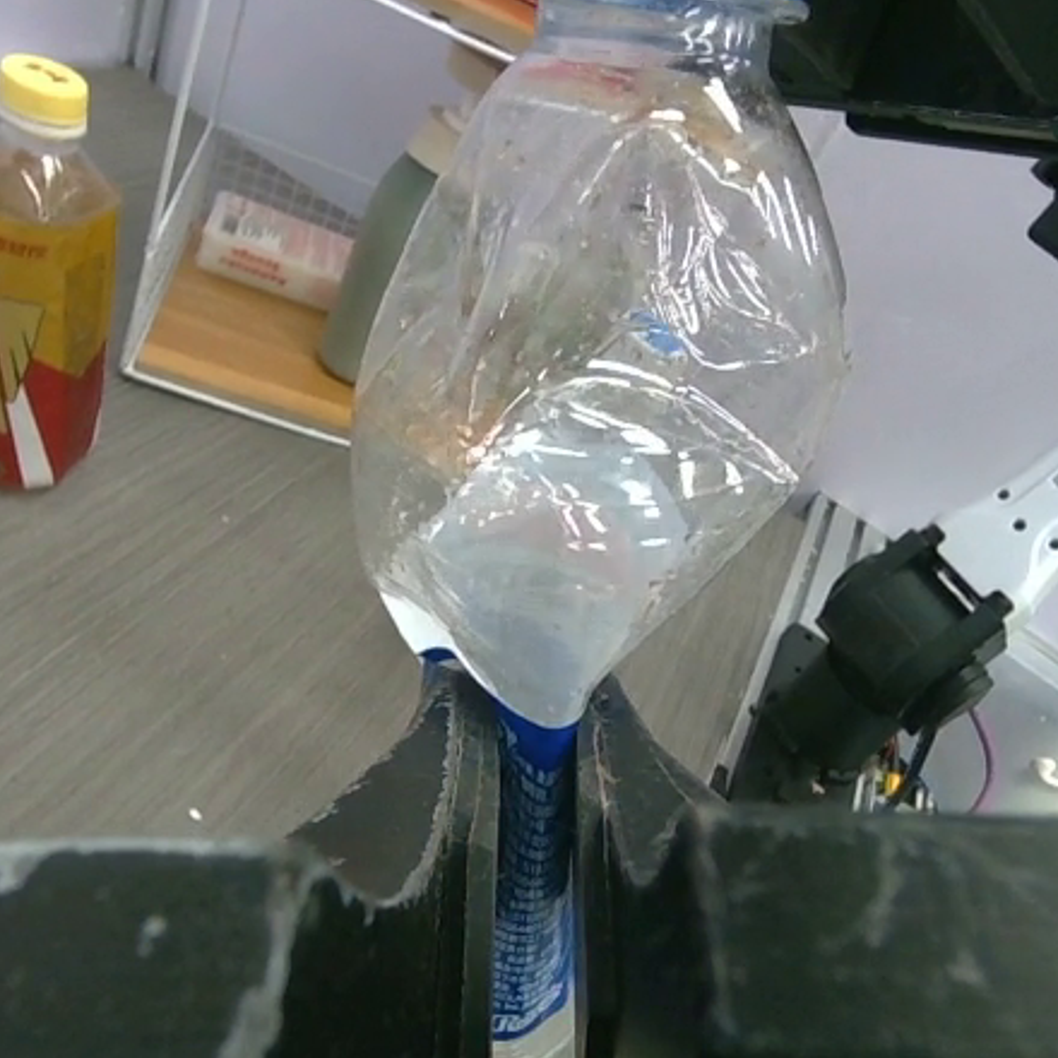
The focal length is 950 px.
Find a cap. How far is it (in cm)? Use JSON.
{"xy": [42, 94], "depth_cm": 34.2}
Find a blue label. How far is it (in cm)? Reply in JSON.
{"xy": [535, 905], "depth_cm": 12.1}
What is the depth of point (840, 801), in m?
0.53
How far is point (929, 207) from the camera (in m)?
0.68
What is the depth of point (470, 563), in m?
0.10
